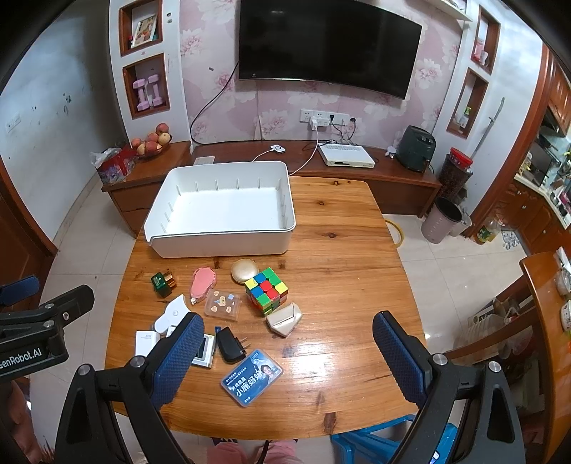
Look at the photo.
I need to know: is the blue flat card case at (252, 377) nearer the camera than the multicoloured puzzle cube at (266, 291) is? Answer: Yep.
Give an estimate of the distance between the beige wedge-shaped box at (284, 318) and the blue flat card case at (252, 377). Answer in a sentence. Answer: The estimated distance from the blue flat card case at (252, 377) to the beige wedge-shaped box at (284, 318) is 4.5 inches.
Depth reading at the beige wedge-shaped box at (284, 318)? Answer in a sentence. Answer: The camera sees the beige wedge-shaped box at (284, 318) at a depth of 14.2 inches.
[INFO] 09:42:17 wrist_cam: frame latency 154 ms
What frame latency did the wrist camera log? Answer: The logged frame latency was 154 ms.
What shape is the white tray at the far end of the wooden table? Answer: Rectangular with rounded corners
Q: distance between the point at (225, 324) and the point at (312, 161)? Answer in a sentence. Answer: The 3D distance between the point at (225, 324) and the point at (312, 161) comes to 43.3 inches.
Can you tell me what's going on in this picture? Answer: A black gripper reaches over a wooden table scattered with small objects and a white tray, in a room with a wall-mounted television.
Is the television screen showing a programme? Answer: No, the screen is dark.
